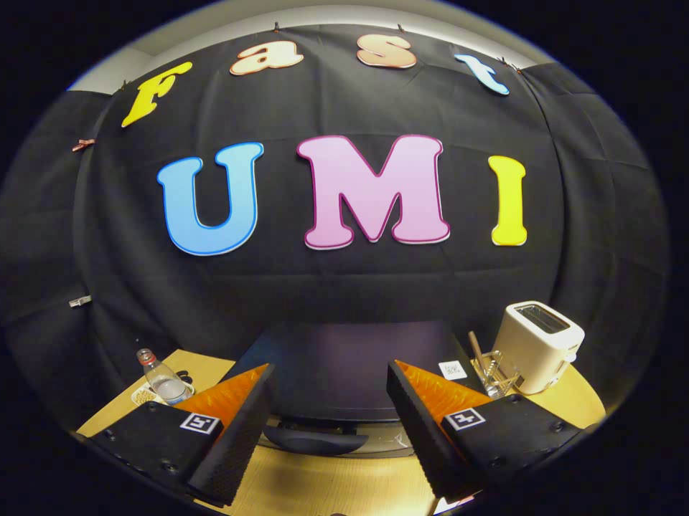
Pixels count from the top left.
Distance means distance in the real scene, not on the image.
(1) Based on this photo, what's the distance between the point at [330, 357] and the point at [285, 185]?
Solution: 16.8 inches
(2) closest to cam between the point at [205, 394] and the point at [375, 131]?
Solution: the point at [205, 394]
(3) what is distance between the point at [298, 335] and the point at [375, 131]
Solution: 21.6 inches
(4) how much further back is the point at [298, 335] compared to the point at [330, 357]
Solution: 2.8 inches
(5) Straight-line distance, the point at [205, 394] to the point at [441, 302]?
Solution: 22.6 inches
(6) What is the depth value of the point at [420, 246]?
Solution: 20.9 inches
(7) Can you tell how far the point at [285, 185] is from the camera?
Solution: 19.8 inches
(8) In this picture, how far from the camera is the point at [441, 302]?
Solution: 21.8 inches
